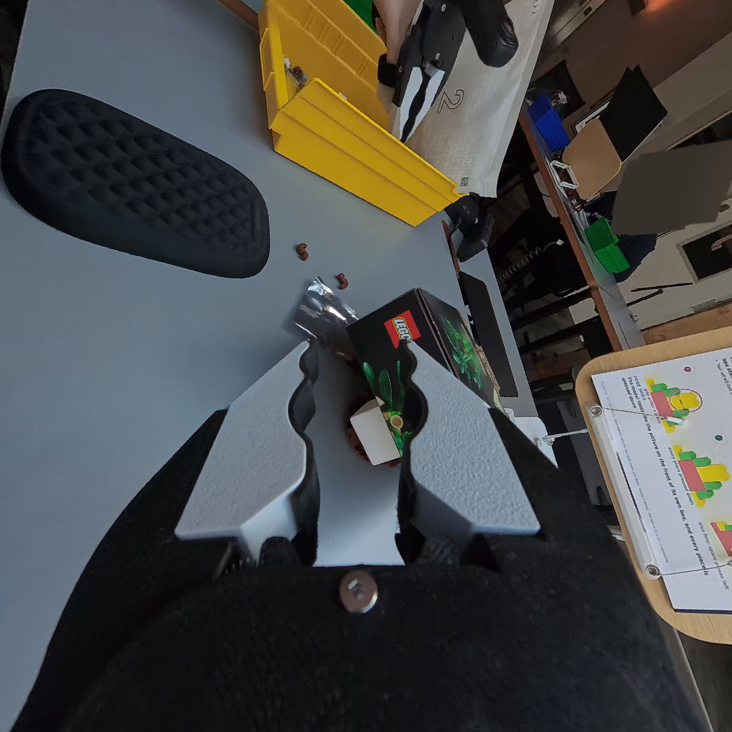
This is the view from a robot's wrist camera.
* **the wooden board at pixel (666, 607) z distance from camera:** 37.0 cm
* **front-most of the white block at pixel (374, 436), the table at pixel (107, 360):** The table
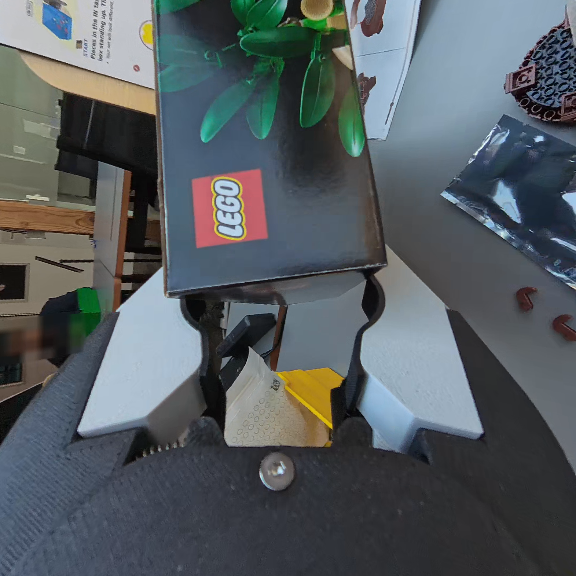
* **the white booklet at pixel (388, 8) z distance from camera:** 32.0 cm
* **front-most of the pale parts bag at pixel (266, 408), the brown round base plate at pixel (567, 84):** The brown round base plate
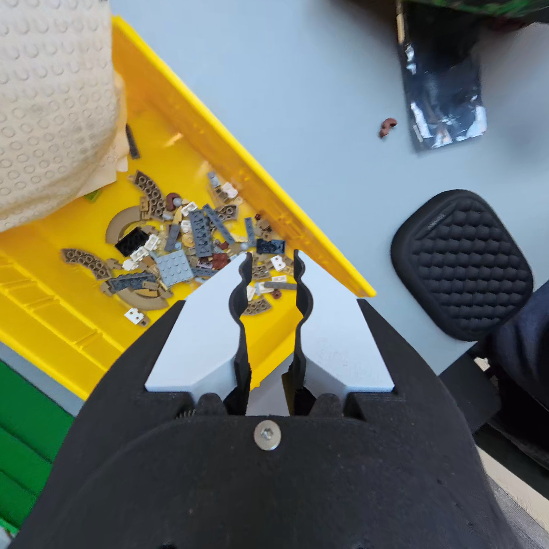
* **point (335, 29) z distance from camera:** 23.5 cm
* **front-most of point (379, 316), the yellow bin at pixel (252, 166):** Point (379, 316)
